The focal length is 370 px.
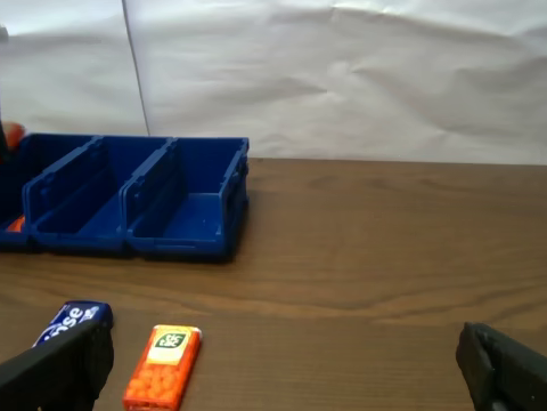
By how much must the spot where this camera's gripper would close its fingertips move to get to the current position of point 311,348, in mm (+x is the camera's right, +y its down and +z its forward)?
(25, 82, 191)

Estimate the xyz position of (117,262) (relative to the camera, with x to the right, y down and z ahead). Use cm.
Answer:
(-15.9, 5.8, 38.8)

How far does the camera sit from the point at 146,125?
634mm

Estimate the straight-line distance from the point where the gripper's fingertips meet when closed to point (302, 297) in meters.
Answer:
0.245

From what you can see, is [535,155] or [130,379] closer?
[130,379]

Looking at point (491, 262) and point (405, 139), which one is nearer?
point (491, 262)

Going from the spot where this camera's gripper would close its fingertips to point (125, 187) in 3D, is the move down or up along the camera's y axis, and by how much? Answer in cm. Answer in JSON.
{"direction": "up", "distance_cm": 4.6}

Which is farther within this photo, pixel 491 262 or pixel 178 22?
pixel 178 22

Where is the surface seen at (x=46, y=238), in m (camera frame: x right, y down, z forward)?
(-0.220, 0.032, 0.368)

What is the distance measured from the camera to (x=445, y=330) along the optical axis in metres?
0.296

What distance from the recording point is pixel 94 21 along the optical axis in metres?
0.568

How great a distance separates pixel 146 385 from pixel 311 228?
0.239 m

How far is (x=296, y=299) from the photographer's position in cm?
33.3

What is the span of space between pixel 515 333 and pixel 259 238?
0.255m

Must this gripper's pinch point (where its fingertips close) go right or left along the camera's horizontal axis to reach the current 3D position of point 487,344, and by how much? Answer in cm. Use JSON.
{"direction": "right", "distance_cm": 4.4}

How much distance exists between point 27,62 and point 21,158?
9.99 inches

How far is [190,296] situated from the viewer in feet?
1.131

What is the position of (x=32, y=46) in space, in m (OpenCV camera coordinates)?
(-0.377, -0.249, 0.600)

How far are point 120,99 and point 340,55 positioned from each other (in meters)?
0.360

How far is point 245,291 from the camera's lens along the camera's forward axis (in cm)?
34.5

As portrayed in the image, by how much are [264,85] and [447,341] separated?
0.436 metres

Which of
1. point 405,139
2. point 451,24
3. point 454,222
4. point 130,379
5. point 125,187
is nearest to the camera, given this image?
point 130,379

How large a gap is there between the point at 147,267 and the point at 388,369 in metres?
0.245

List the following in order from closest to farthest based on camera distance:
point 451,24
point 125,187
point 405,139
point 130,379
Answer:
point 130,379, point 125,187, point 451,24, point 405,139

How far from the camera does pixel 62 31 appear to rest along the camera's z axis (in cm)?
58.2

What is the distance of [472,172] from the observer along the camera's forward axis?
533mm

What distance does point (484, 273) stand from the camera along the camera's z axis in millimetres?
352
